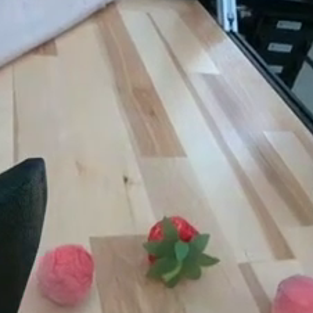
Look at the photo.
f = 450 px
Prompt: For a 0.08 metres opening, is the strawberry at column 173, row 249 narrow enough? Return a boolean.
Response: True

